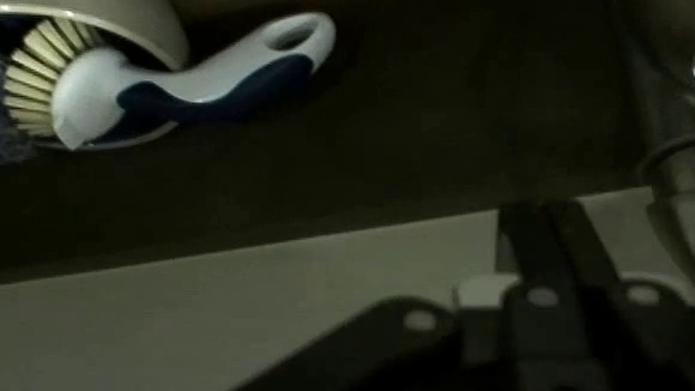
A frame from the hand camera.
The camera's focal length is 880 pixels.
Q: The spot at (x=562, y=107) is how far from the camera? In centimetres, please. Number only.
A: 43.1
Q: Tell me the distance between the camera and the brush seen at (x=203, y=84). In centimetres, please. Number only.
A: 41.2
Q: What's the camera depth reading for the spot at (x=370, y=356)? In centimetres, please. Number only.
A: 11.2
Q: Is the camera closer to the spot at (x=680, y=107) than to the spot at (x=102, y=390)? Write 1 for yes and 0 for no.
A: 1
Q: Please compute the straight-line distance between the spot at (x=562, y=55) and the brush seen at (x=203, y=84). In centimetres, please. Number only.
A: 17.8
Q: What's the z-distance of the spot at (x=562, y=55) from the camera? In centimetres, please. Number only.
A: 43.7
